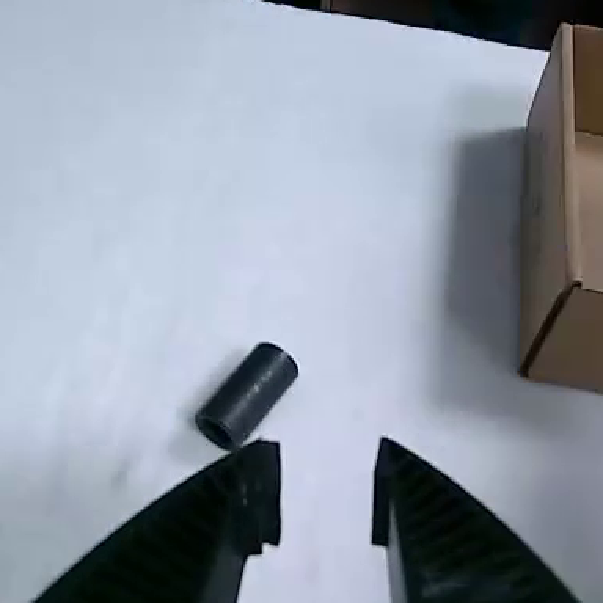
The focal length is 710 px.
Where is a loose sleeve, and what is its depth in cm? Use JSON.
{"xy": [244, 394], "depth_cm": 22.4}
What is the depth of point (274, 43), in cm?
36.8
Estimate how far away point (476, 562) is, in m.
0.097
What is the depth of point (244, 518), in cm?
11.7
